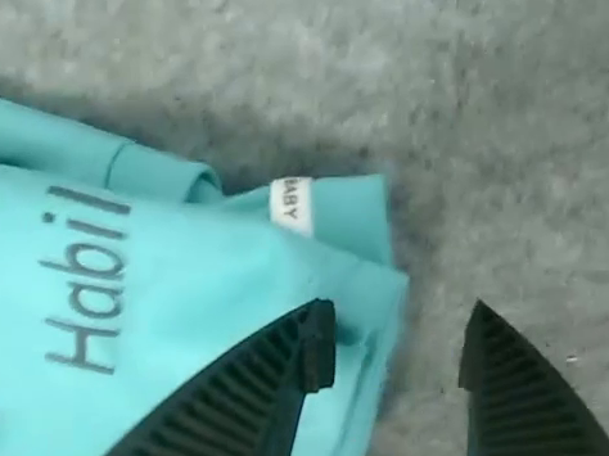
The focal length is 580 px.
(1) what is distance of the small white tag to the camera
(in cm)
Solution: 14.2 centimeters
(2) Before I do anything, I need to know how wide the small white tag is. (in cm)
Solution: 1.0 centimeters
